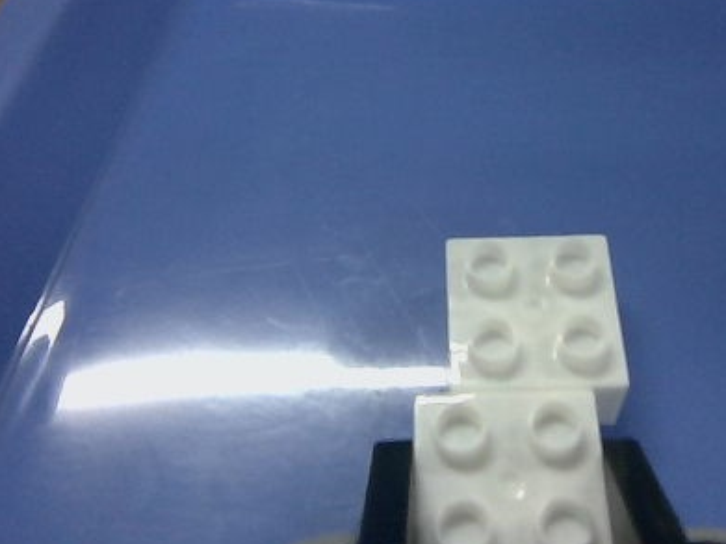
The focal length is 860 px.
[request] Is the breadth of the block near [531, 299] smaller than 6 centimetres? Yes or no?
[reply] Yes.
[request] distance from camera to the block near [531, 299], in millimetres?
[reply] Approximately 163 millimetres.
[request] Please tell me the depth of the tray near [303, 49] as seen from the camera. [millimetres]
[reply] I'd estimate 231 millimetres.
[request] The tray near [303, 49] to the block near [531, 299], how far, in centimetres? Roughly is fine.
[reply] The distance is about 10 centimetres.
